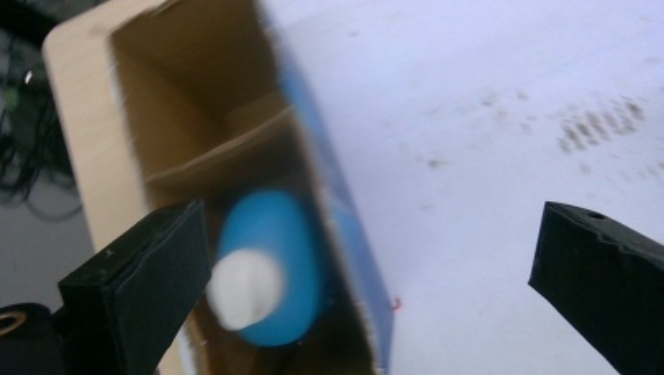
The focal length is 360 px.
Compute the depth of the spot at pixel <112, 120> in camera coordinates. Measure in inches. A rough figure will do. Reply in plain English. Close to 16 inches.
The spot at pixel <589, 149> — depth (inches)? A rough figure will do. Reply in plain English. It's about 12 inches away.
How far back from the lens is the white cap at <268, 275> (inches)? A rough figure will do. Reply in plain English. Estimated at 6 inches.
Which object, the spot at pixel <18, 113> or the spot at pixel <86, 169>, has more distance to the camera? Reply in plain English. Probably the spot at pixel <18, 113>.
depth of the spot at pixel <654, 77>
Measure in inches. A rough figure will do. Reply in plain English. About 12 inches from the camera.
